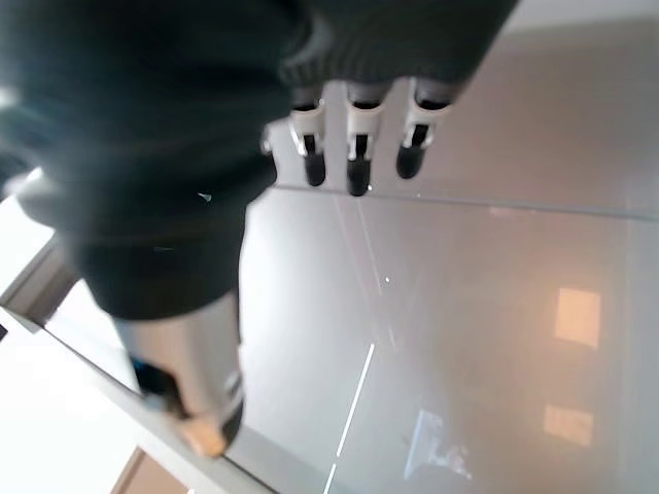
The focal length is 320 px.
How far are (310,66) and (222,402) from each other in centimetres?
9.2

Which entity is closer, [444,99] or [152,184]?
[152,184]

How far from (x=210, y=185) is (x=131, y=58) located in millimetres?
23

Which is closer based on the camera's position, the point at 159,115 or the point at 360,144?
the point at 159,115

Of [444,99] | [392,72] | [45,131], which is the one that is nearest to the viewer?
[45,131]

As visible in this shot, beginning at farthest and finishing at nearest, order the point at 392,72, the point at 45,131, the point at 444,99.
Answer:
the point at 444,99 → the point at 392,72 → the point at 45,131

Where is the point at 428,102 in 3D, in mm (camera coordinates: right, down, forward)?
(47, -66, 134)

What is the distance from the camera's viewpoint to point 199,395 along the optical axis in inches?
3.56

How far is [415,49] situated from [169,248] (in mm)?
68

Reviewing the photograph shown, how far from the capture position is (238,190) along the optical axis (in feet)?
0.21

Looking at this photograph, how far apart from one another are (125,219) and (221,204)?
0.02m

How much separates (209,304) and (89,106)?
0.148 ft

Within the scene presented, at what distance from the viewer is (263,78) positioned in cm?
5.6

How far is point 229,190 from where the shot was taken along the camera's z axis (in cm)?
6.4

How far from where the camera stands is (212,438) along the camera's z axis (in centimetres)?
10.2

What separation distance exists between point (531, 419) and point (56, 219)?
1.303 ft

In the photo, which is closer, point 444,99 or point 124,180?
point 124,180

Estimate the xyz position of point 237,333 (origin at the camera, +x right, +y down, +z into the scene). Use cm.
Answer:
(-2.2, 2.0, 9.3)

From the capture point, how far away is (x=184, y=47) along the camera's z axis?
0.154 feet

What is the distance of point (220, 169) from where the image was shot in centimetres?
6.2

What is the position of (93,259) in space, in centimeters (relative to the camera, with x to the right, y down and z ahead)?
(-4.4, -0.1, 6.5)

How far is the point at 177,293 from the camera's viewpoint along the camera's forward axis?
72 millimetres

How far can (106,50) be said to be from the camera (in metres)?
0.04
